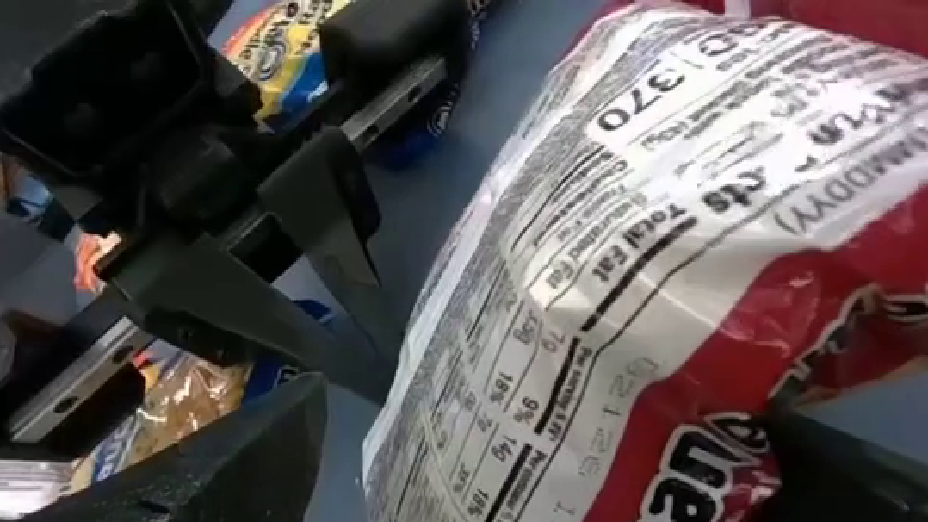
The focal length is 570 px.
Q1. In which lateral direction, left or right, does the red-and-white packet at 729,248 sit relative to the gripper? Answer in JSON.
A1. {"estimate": "right"}

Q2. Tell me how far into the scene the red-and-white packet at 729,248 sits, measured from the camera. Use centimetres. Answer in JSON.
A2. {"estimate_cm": 6.2}

